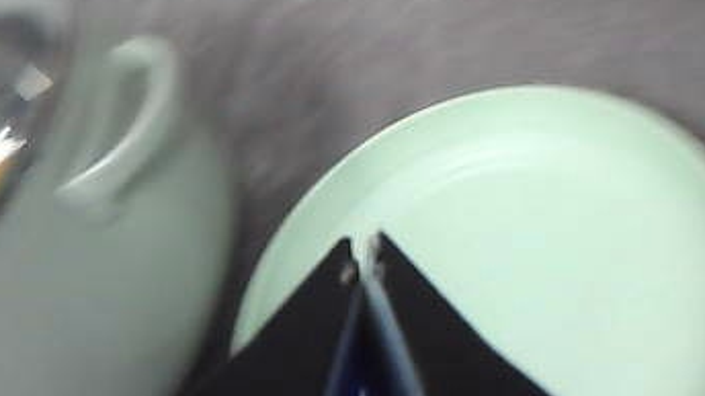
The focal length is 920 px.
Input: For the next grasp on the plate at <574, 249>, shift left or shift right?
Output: right
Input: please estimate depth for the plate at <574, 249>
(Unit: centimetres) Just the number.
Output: 36
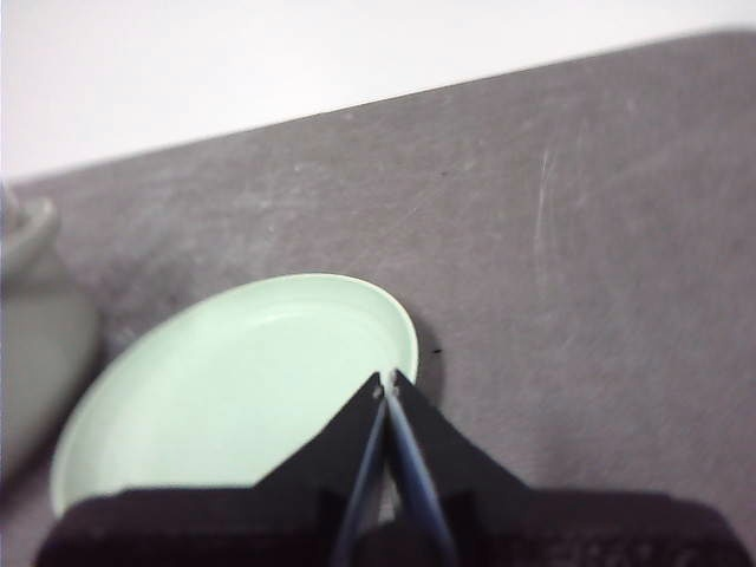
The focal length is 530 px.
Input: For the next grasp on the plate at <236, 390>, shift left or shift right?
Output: left
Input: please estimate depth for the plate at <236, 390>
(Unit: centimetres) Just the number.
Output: 32
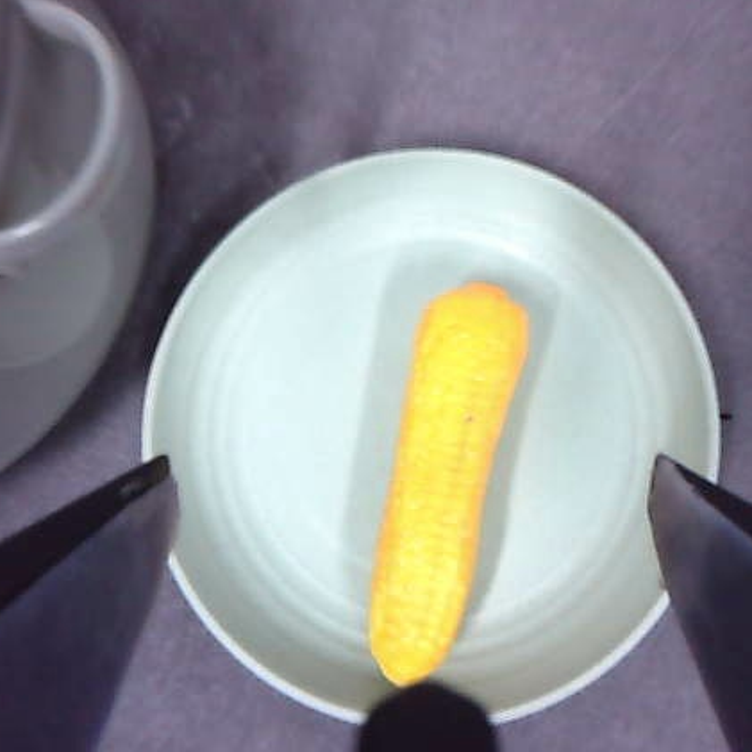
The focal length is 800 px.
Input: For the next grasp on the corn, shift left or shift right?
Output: right
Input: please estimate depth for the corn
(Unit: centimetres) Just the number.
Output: 26
